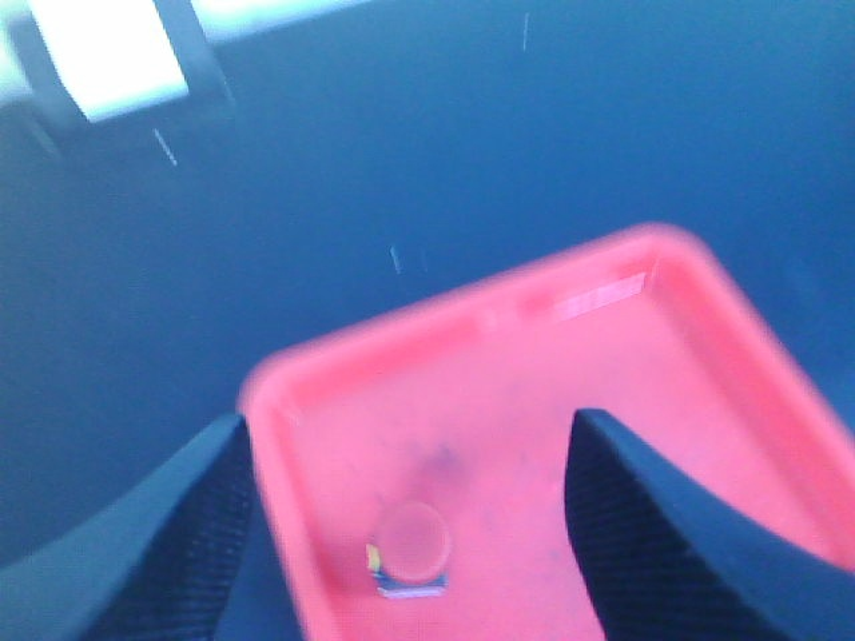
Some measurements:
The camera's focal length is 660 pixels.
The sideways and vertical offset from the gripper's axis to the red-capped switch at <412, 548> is 0.001 m to the right and 0.166 m down.
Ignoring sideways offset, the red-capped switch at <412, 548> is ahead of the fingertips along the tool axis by 0.157 m.
